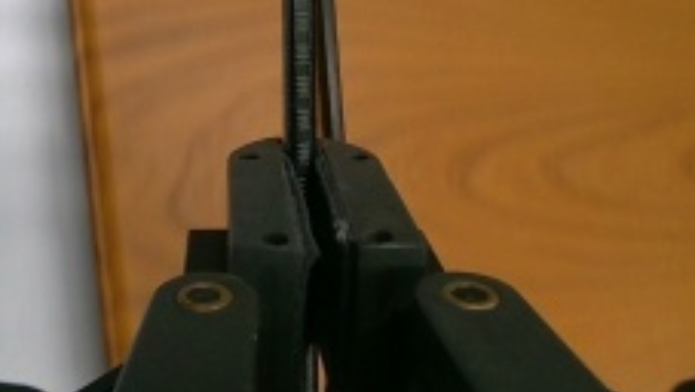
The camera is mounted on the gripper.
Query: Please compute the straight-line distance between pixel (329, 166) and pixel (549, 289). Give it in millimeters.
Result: approx 172mm
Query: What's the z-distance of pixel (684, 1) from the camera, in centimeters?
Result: It's 35.4cm away.
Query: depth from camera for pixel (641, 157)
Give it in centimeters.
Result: Estimated at 29.9cm.
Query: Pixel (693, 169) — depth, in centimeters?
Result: Approximately 32.1cm.
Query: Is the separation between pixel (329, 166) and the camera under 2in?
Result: No.
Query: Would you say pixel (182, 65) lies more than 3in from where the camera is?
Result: Yes.
